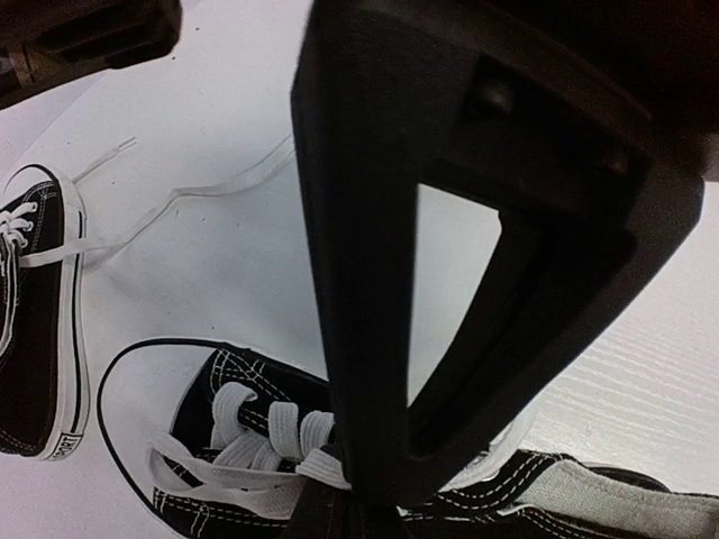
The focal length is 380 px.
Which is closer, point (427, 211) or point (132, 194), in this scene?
point (427, 211)

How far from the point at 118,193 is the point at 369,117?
0.957ft

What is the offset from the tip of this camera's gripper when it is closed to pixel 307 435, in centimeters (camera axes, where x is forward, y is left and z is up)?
(1.4, 1.3, 0.0)

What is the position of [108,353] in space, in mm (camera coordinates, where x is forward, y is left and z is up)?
(187, 140, -52)

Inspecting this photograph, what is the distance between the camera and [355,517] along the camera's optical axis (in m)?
0.067

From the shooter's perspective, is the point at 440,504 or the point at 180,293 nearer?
the point at 440,504

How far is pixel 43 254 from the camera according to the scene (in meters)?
0.189

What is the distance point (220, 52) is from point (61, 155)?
0.204 meters

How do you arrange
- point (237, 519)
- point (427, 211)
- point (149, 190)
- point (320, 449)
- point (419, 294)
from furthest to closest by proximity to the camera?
point (149, 190) → point (427, 211) → point (419, 294) → point (237, 519) → point (320, 449)

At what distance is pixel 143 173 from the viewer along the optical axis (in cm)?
26.4

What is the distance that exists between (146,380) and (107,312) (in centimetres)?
9.8

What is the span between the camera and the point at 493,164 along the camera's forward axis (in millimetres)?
37

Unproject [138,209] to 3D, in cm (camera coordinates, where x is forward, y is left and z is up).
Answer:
(24.2, 15.0, 3.8)

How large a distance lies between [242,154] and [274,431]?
199 mm

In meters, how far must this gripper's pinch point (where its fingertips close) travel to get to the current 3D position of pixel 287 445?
0.024

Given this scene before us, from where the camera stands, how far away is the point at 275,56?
1.066ft

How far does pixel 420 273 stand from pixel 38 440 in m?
0.217

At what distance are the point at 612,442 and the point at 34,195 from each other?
0.394 metres

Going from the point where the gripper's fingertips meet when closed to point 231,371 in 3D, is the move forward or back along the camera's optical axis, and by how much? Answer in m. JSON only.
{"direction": "forward", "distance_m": 0.041}

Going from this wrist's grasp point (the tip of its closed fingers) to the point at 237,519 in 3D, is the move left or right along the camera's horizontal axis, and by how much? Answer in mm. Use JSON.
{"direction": "left", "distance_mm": 40}

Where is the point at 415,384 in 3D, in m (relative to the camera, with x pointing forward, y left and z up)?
(0.160, -0.029, -0.053)

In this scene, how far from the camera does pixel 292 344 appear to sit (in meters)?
0.177

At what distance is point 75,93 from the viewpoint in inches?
15.77

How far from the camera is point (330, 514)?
0.203 ft

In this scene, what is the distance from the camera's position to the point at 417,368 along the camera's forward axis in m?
0.164

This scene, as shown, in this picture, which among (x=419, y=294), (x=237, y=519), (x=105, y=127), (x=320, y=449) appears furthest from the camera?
(x=105, y=127)

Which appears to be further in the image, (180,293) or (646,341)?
(180,293)
